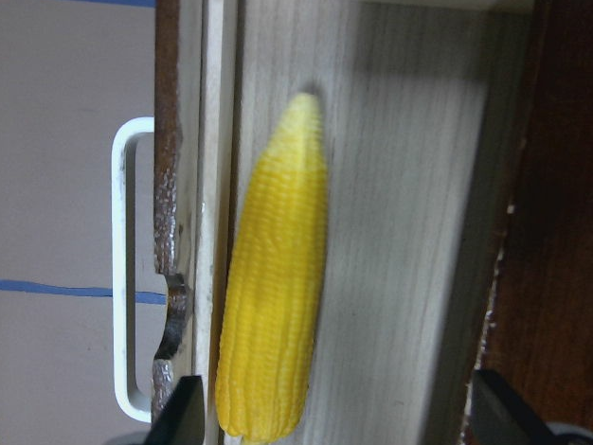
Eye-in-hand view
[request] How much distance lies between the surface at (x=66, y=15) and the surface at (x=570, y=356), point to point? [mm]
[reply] Best guess: 417 millimetres.
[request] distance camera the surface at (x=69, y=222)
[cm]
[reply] Around 39.5 centimetres.
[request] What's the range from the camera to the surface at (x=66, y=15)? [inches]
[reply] Close to 14.2 inches.
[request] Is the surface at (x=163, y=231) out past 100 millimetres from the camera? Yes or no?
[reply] Yes.
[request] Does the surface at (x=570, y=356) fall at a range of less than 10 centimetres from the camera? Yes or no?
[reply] No.
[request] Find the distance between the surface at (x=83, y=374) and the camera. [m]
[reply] Estimated at 0.423 metres.
